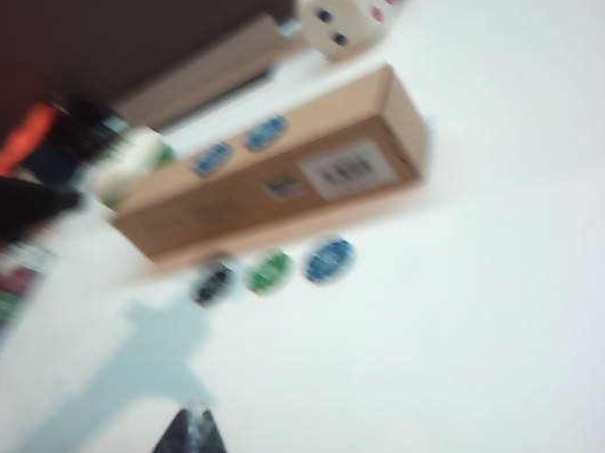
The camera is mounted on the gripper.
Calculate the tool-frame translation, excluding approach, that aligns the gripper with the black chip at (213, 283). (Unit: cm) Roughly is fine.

2 cm left, then 20 cm down

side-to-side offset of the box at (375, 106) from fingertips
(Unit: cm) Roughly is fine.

9 cm right

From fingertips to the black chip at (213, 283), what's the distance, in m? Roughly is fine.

0.34 m

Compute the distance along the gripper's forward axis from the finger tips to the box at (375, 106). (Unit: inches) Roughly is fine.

10 in

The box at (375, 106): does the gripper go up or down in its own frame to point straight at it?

down

